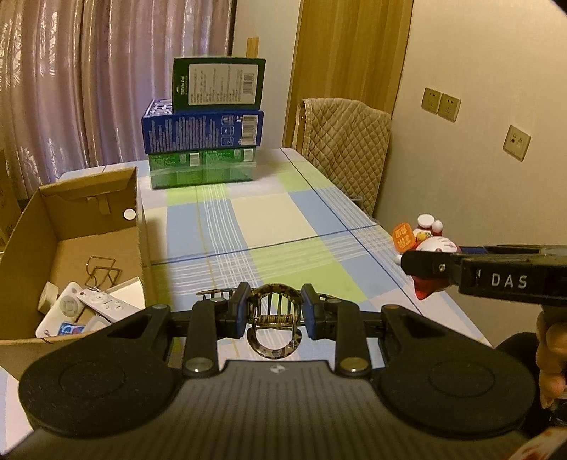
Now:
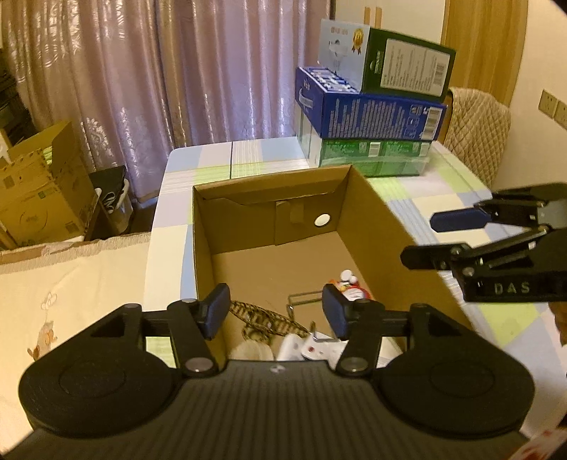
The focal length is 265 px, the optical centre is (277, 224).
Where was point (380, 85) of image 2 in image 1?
[189, 104]
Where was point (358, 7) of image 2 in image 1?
[244, 39]
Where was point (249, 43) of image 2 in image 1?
[155, 79]
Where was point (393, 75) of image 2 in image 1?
[199, 93]
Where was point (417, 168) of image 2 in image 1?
[246, 173]
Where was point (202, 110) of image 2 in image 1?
[114, 142]
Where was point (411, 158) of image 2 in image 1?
[235, 164]
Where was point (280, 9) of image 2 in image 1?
[182, 46]
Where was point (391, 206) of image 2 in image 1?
[206, 205]
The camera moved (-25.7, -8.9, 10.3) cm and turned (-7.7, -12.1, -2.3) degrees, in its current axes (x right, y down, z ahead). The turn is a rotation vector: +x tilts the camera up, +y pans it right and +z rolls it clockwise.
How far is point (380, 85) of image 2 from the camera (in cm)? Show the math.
Same point in image 1: (189, 104)
Lens distortion: too large to triangulate
Estimated depth ≈ 39.9 cm
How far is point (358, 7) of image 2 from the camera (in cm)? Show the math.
Same point in image 1: (244, 39)
Lens distortion: too large to triangulate
Estimated depth ≈ 82.2 cm
